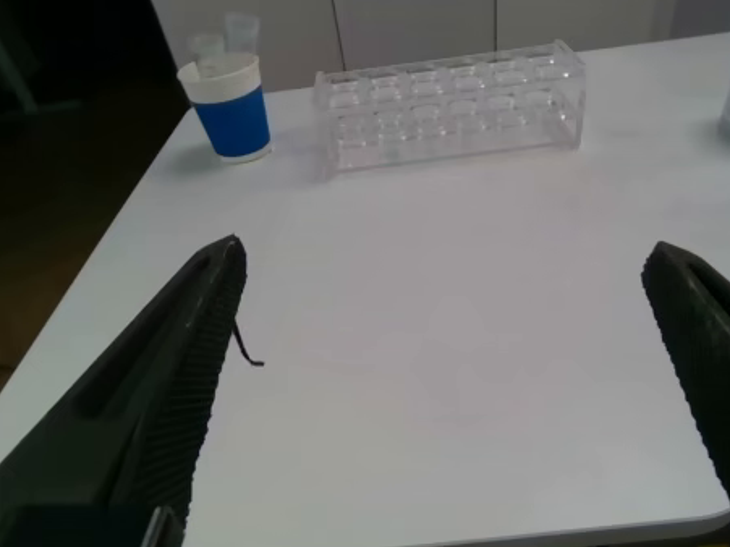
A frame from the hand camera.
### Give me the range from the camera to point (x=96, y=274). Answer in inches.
17.1

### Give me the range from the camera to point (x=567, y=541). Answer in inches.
9.1

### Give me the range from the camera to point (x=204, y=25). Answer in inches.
48.0

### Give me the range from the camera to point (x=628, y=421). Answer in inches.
10.4

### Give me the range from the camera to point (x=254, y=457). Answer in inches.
11.2

